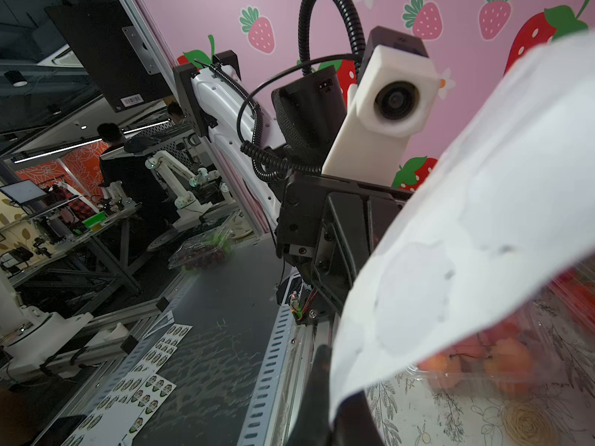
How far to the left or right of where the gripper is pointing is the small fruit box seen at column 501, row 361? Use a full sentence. The arm's lateral step to align the jaws with the small fruit box seen at column 501, row 361 is 16.2 centimeters to the right.
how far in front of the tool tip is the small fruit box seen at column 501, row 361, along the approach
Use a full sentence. For the fingertips to be even with the small fruit box seen at column 501, row 361, the arm must advance 9.7 centimeters.
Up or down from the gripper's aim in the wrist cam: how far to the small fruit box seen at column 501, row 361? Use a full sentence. In end-effector coordinates, the vertical delta from the gripper's pointing axis to the small fruit box seen at column 501, row 361 is 13.5 centimeters down.
